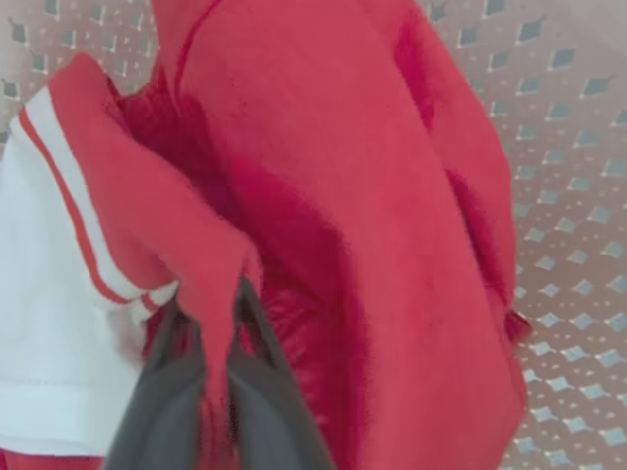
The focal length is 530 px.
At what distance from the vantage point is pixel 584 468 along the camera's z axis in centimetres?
17.2

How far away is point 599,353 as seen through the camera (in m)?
0.19

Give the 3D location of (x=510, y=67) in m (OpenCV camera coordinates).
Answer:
(0.062, -0.053, 0.179)

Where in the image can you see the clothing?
(336,165)

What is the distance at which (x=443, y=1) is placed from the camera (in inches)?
6.85

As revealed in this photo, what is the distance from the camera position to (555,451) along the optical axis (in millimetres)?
184

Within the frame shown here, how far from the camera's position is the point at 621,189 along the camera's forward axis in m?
0.18

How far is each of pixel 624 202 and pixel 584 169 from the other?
16 mm

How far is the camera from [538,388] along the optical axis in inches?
8.00

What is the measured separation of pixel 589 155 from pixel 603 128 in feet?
0.04

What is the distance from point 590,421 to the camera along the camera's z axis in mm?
180

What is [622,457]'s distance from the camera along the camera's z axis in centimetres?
16.6

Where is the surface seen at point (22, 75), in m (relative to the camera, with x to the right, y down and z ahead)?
(-0.098, -0.055, 0.166)
